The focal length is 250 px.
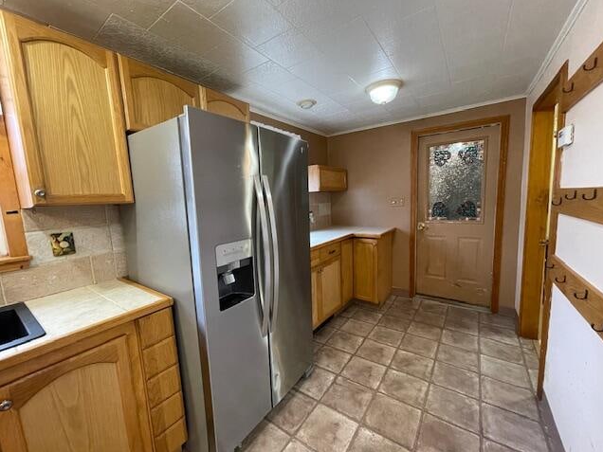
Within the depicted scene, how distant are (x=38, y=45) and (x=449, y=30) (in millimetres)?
1943

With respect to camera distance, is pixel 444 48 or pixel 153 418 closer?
pixel 153 418

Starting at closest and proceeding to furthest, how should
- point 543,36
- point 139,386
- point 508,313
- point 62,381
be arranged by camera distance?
point 62,381, point 139,386, point 543,36, point 508,313

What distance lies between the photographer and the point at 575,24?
3.99 feet

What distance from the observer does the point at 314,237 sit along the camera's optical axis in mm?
2568

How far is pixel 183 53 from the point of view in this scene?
1.45 m

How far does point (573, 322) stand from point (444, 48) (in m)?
1.61

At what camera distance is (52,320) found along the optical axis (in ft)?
3.34

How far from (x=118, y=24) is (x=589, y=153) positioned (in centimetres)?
221

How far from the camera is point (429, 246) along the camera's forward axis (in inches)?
116

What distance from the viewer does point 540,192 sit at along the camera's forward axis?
1986 mm

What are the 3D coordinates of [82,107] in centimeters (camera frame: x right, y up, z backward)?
(-102, 55, -115)

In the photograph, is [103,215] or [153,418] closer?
[153,418]

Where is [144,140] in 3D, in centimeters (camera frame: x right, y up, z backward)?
(-77, 42, -120)

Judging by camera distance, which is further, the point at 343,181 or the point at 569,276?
the point at 343,181

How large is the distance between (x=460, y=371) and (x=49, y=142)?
277cm

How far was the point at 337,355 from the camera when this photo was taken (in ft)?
6.72

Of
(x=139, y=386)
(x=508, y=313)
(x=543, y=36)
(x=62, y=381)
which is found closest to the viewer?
(x=62, y=381)

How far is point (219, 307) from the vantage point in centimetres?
115

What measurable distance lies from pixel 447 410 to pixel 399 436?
374 millimetres

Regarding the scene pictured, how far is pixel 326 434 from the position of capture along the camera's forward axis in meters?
1.38

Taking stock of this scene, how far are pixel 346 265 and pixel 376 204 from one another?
1.00 metres

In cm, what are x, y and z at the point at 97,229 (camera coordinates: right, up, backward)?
(-121, -2, -146)
